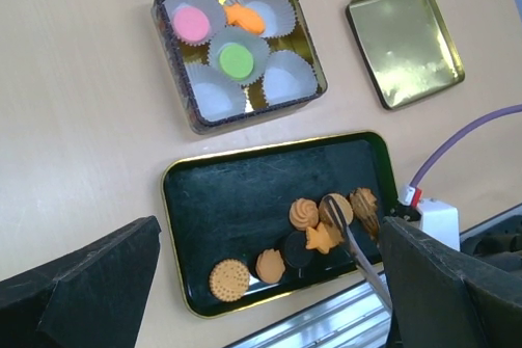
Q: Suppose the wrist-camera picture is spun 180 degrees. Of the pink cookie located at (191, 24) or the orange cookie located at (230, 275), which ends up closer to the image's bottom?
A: the pink cookie
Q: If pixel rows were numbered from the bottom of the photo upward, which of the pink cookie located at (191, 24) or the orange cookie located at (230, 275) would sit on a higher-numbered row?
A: the pink cookie
